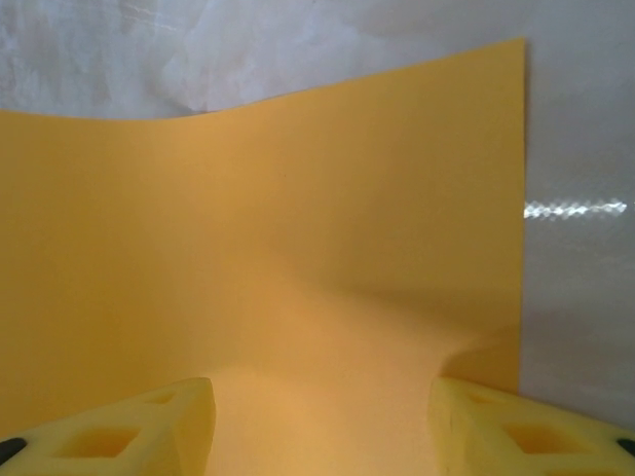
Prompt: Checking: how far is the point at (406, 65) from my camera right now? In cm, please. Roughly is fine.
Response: ~9 cm

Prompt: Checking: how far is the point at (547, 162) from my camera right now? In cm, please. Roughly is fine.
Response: ~7 cm

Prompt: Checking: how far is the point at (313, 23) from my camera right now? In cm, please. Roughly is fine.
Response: ~10 cm

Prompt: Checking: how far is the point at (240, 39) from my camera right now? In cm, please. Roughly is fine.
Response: ~12 cm

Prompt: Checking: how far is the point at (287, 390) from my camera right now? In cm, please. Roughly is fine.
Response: ~12 cm

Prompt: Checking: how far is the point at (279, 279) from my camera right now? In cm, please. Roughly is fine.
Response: ~12 cm

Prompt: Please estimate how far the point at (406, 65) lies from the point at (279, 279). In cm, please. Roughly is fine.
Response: ~6 cm

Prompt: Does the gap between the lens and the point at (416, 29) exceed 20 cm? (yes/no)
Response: no

